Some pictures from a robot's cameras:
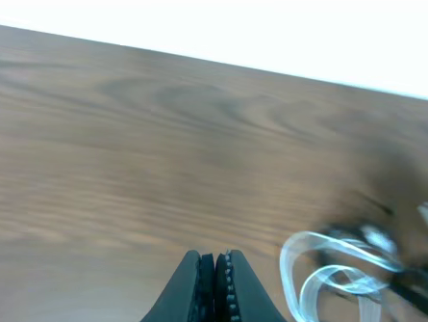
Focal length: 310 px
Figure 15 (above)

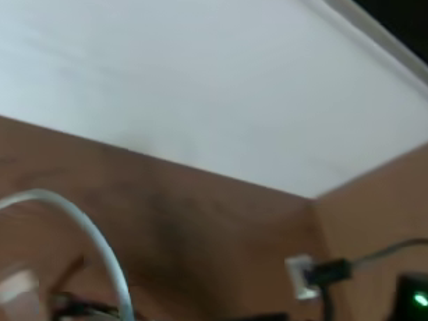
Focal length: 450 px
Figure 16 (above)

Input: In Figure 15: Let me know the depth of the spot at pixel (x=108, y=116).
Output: 50 centimeters.
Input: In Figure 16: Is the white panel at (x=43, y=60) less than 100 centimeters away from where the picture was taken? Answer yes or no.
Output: Yes.
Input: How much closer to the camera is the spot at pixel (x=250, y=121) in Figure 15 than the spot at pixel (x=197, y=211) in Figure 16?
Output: 27 centimeters.
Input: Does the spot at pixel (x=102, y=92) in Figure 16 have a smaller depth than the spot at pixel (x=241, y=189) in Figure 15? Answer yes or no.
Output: No.
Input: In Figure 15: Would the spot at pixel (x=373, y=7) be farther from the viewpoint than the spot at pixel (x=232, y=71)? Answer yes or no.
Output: No.
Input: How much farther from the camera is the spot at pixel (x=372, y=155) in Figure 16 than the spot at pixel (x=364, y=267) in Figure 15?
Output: 59 centimeters.
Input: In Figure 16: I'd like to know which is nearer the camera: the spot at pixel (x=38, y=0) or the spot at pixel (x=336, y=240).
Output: The spot at pixel (x=38, y=0).
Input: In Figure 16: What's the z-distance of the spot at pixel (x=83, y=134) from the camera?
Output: 69 centimeters.
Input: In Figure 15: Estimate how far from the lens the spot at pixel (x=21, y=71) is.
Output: 50 centimeters.
